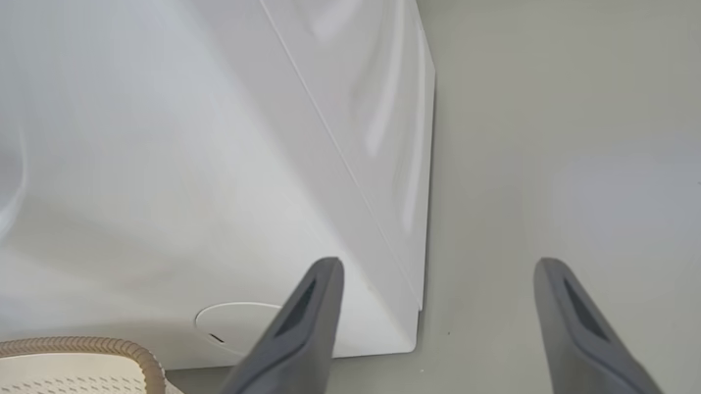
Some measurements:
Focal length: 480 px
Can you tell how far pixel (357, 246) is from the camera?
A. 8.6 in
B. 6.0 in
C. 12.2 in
C
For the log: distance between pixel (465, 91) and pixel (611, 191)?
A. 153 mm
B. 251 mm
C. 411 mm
B
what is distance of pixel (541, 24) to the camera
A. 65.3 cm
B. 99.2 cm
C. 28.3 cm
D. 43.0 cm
A
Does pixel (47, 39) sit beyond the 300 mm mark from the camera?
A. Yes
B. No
B
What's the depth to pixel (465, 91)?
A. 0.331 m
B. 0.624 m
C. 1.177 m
B
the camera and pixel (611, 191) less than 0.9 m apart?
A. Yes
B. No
A
